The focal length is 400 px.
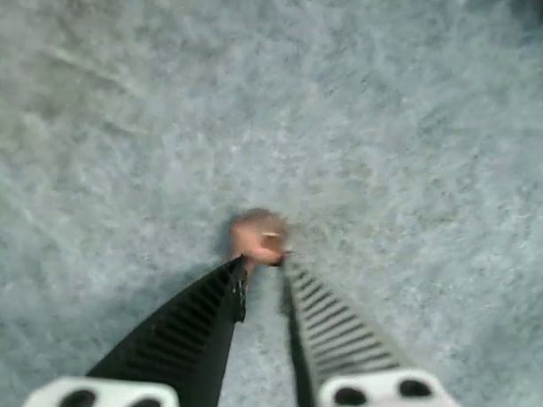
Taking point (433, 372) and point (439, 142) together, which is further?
point (433, 372)

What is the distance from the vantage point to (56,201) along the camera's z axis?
11.3cm

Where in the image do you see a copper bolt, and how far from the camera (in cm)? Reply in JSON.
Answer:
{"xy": [258, 237], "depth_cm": 11.9}

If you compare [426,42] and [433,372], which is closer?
[426,42]

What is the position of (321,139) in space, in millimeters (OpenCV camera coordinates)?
(15, -20, 122)

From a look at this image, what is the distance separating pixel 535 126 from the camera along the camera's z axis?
137 mm

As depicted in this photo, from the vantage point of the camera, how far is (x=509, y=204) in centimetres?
14.9

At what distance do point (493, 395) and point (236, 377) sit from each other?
134 mm

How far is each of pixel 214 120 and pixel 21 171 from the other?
53 mm

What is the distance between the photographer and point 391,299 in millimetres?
156

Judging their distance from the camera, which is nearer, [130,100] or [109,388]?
[109,388]

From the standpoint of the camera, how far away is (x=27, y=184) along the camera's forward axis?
109mm

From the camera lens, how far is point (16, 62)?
9.7 centimetres

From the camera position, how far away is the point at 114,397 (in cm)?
7.2

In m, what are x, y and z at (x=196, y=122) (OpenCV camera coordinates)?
(-0.021, -0.023, 0.112)

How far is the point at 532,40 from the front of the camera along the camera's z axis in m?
0.12

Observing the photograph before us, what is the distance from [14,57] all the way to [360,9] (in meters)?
0.09

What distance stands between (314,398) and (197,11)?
92 mm
